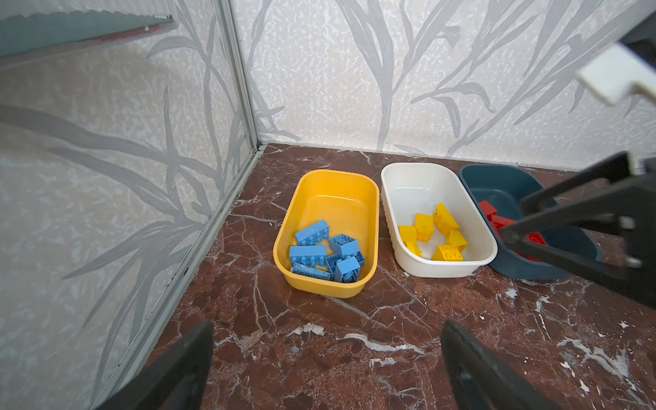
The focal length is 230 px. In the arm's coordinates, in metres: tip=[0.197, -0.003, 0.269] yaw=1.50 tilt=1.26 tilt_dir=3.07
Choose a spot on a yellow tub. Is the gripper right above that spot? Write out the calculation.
Yellow tub: pixel (321, 285)
Where the gripper would land: below the image
Gap right in the image ≈ 0.001 m
Gap up in the image ≈ 0.129 m
Image right, in the arm's axes = (cos(yaw), sin(yaw)) = (cos(1.50), sin(1.50)) = (0.071, 0.997)
Image up, in the arm's axes = (-sin(yaw), cos(yaw)) = (-0.997, 0.071)
Move = gap right × image right + gap up × image up = 0.001 × (0.071, 0.997) + 0.129 × (-0.997, 0.071) = (-0.129, 0.010) m
Goal = tip + move = (0.197, -0.003) + (-0.129, 0.010) = (0.068, 0.007) m
Length of the move = √((-0.129)² + 0.010²) = 0.129 m
Lined up (within 0.02 m)? 0.129 ≥ 0.02, so no
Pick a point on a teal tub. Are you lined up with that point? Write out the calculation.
Teal tub: pixel (525, 272)
Where the gripper would land: below the image
Gap right in the image ≈ 0.334 m
Gap up in the image ≈ 0.162 m
Image right, in the arm's axes = (cos(yaw), sin(yaw)) = (cos(1.50), sin(1.50)) = (0.071, 0.997)
Image up, in the arm's axes = (-sin(yaw), cos(yaw)) = (-0.997, 0.071)
Move = gap right × image right + gap up × image up = 0.334 × (0.071, 0.997) + 0.162 × (-0.997, 0.071) = (-0.138, 0.345) m
Goal = tip + move = (0.197, -0.003) + (-0.138, 0.345) = (0.059, 0.342) m
Length of the move = √((-0.138)² + 0.345²) = 0.372 m
Lined up (within 0.02 m)? 0.372 ≥ 0.02, so no
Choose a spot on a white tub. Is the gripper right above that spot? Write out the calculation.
White tub: pixel (443, 272)
Where the gripper would land: below the image
Gap right in the image ≈ 0.198 m
Gap up in the image ≈ 0.161 m
Image right, in the arm's axes = (cos(yaw), sin(yaw)) = (cos(1.50), sin(1.50)) = (0.071, 0.997)
Image up, in the arm's axes = (-sin(yaw), cos(yaw)) = (-0.997, 0.071)
Move = gap right × image right + gap up × image up = 0.198 × (0.071, 0.997) + 0.161 × (-0.997, 0.071) = (-0.146, 0.209) m
Goal = tip + move = (0.197, -0.003) + (-0.146, 0.209) = (0.051, 0.206) m
Length of the move = √((-0.146)² + 0.209²) = 0.255 m
Lined up (within 0.02 m)? 0.255 ≥ 0.02, so no
